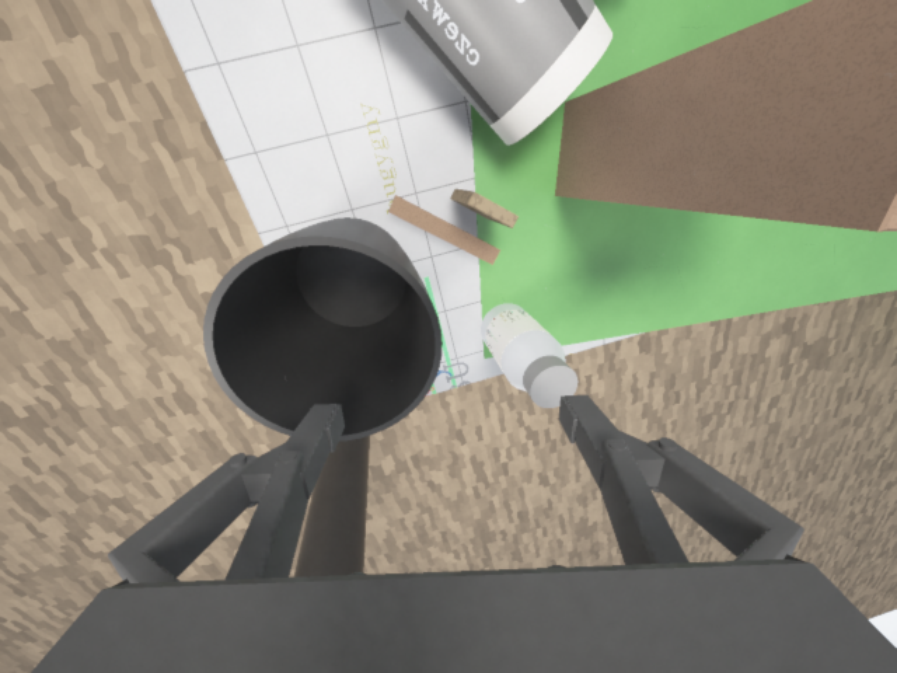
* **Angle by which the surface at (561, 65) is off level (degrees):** 9°
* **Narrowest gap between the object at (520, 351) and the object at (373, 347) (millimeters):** 62 mm
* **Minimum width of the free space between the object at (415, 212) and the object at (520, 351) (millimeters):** 35 mm
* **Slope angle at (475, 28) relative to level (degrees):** 39°
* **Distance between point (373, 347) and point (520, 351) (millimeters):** 98 mm
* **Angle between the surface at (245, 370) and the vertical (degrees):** 1°
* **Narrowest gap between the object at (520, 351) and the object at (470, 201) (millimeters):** 68 mm
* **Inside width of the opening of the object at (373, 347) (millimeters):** 87 mm
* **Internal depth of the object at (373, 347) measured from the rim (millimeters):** 118 mm
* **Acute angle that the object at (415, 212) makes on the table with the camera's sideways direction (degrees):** 27°
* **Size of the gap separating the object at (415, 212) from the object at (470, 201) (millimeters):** 14 mm
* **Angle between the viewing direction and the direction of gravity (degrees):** 27°
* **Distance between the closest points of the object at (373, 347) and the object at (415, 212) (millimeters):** 11 mm
